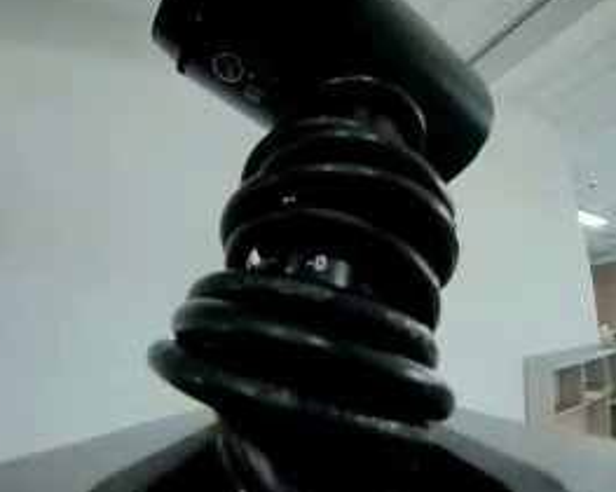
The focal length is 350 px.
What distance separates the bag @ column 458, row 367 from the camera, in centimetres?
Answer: The camera can't see the bag from here.
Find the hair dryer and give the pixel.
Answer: column 322, row 55
